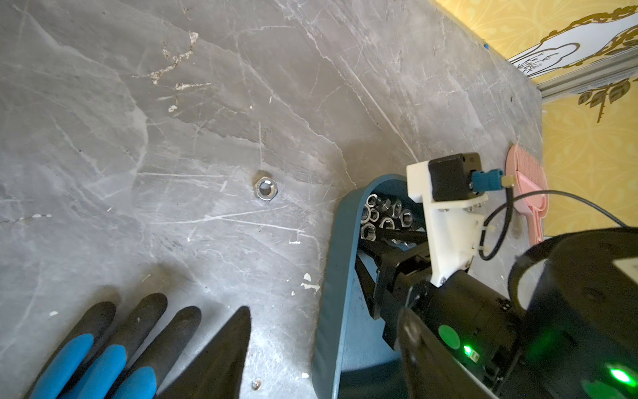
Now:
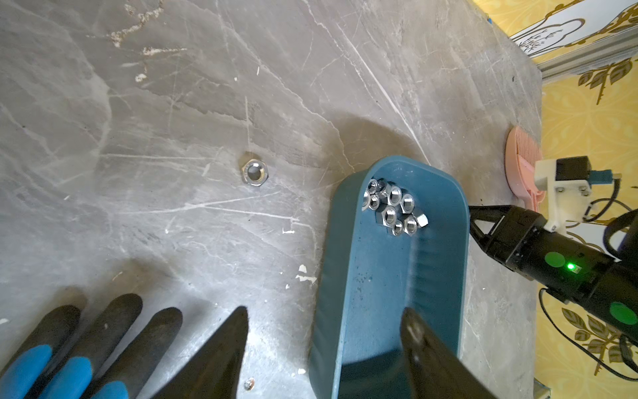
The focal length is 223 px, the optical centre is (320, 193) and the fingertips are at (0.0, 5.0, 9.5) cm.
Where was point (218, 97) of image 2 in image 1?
[236, 123]
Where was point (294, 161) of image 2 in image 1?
[301, 178]
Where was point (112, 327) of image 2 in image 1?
[144, 320]
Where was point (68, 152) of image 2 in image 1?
[112, 171]
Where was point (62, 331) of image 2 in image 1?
[102, 323]
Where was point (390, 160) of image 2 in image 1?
[388, 178]
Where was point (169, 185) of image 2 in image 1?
[192, 199]
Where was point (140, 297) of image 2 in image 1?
[165, 296]
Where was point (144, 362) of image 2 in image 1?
[169, 351]
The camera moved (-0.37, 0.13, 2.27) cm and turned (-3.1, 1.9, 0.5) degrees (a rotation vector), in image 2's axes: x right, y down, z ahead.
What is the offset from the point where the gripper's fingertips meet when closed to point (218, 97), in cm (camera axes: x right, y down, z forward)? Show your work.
Same point in image 1: (236, 123)
Lens distortion: small
With the camera's turn undone = (236, 123) rotated by (3.1, -1.9, -0.5) degrees = (225, 109)
Parallax in y = 109 - 97 = 12 px
Pixels from centre = 109 - 193 = -84 px
Depth = (focal length · move down - pixels from centre · move ahead) / parallax = (223 · 0.13 - (-84) · 2.27) / 12 = (28.99 - (-190.68)) / 12 = 219.67 / 12 = 18.3 cm
Right of the camera ≈ -8.4 cm
Down from the camera ≈ -7.4 cm
Offset = (right, down, depth) - fingertips = (-8.4, -7.4, 18.3) - (0.0, 5.0, 9.5) = (-8.4, -12.4, 8.8) cm
Between the fingers? no
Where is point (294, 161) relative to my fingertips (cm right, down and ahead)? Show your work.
Same point in image 1: (301, 178)
Lens distortion: small
With the camera's turn undone = (301, 178) rotated by (3.1, -1.9, -0.5) degrees = (293, 166)
Parallax in y = 166 - 161 = 5 px, too small to triangulate
Depth ≈ 22.4 cm
Right of the camera = (x - centre x) · depth / focal length = (294 - 320) · 22.4 / 223 = -2.6 cm
Down from the camera = (y - centre y) · depth / focal length = (161 - 193) · 22.4 / 223 = -3.2 cm
Offset = (right, down, depth) - fingertips = (-2.6, -3.2, 22.4) - (0.0, 5.0, 9.5) = (-2.6, -8.2, 12.9) cm
Between the fingers? no
